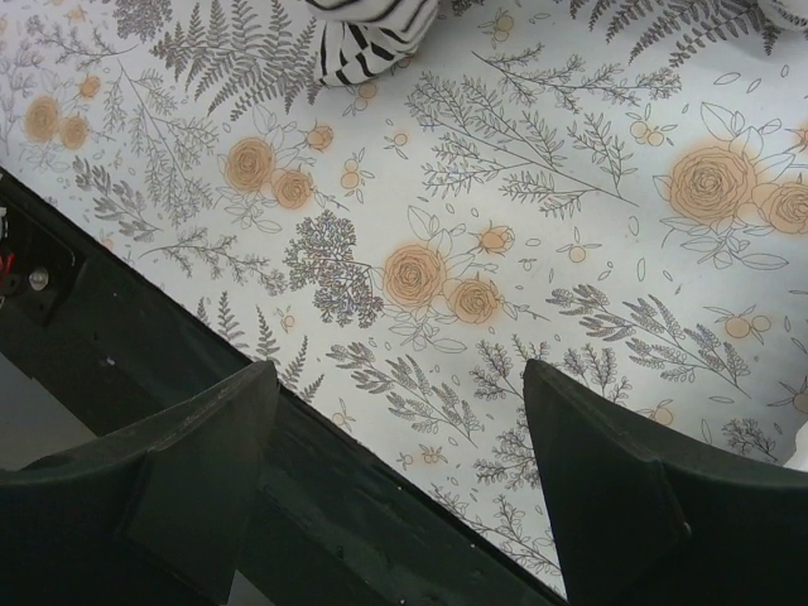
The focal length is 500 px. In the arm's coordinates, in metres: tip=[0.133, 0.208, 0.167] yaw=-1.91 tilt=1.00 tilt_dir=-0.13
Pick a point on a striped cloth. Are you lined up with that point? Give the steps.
Striped cloth: pixel (369, 34)
Going straight down, the gripper lands at: (484, 363)
Error right in the image ≈ -0.054 m
Error up in the image ≈ 0.186 m
Image right, in the arm's axes = (cos(yaw), sin(yaw)) = (cos(-1.91), sin(-1.91)) = (-0.333, -0.943)
Image up, in the arm's axes = (-sin(yaw), cos(yaw)) = (0.943, -0.333)
Move = error right × image right + error up × image up = -0.054 × (-0.333, -0.943) + 0.186 × (0.943, -0.333) = (0.193, -0.011) m
Goal = tip + move = (0.133, 0.208) + (0.193, -0.011) = (0.326, 0.197) m
Distance to move = √(0.193² + (-0.011)²) = 0.193 m
Lined up (within 0.02 m)? 0.193 ≥ 0.02, so no
